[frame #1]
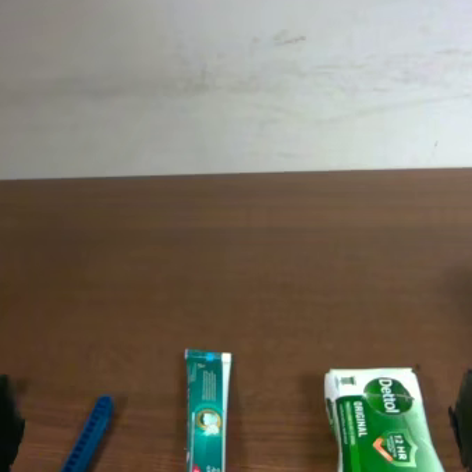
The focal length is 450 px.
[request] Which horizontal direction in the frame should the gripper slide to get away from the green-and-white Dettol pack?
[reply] left
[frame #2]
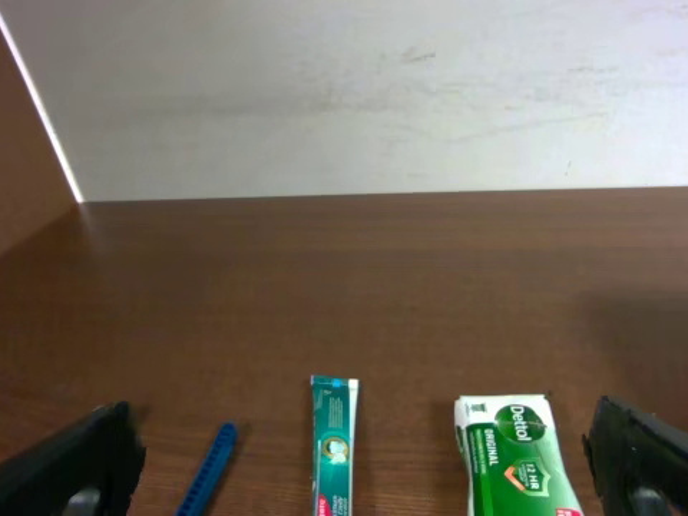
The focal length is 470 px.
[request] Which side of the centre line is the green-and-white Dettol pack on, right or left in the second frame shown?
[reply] right
